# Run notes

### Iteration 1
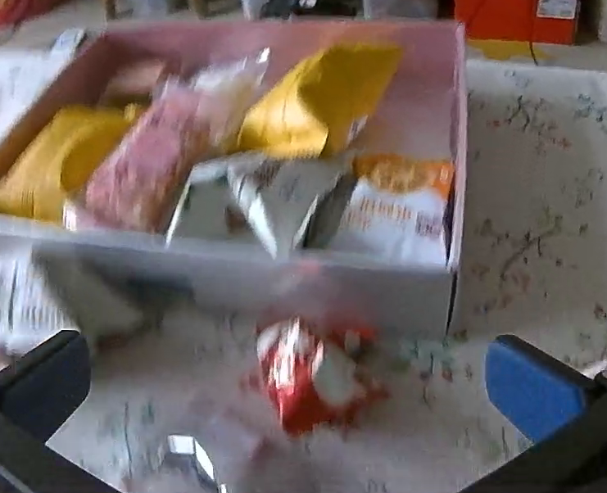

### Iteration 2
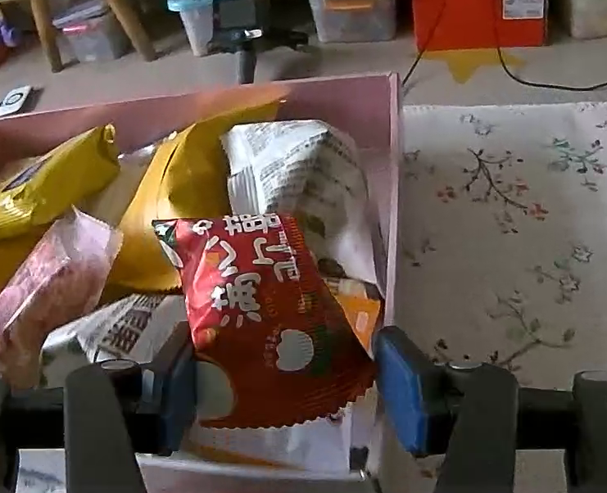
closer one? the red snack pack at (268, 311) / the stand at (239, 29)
the red snack pack

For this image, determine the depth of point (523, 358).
roughly 21.9 centimeters

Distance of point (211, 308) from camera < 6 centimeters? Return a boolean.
false

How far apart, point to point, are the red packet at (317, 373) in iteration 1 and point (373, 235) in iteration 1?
roughly 7.0 centimeters

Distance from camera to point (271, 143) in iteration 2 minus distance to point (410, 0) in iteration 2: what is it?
roughly -75.2 centimeters

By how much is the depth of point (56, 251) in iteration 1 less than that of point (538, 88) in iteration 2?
59.8 centimeters

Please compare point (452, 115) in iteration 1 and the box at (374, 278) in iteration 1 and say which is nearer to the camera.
the box at (374, 278) in iteration 1

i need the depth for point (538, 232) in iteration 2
roughly 25.9 centimeters

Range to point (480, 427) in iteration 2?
roughly 7.8 centimeters

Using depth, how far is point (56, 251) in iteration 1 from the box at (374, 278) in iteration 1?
roughly 14.4 centimeters

